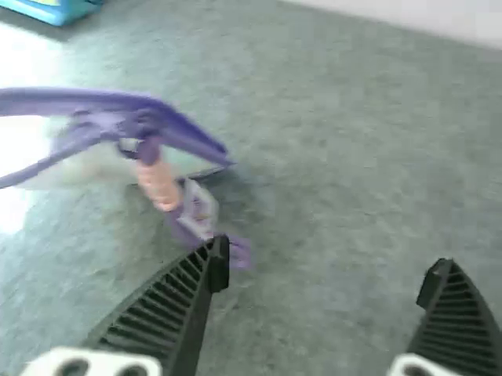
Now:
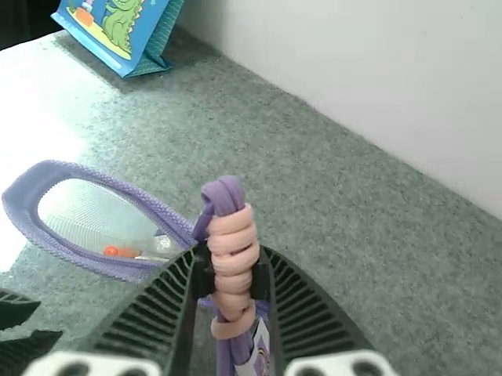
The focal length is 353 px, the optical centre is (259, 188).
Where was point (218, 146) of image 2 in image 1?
[172, 64]
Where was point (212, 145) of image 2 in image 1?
[166, 65]
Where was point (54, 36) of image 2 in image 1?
out of view
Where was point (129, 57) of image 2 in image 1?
[57, 3]
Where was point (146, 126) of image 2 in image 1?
[94, 67]
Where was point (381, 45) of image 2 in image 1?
out of view
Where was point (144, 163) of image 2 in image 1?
hidden
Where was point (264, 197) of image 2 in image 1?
[230, 99]
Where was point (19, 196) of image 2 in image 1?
out of view
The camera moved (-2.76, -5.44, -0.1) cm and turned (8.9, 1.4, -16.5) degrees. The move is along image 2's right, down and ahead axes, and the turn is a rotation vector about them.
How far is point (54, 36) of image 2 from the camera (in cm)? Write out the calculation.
In image 1: out of view, so can't triangulate
Depth ≈ 56.7 cm
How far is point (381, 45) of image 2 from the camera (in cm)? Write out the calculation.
In image 1: out of view, so can't triangulate
Depth ≈ 40.7 cm
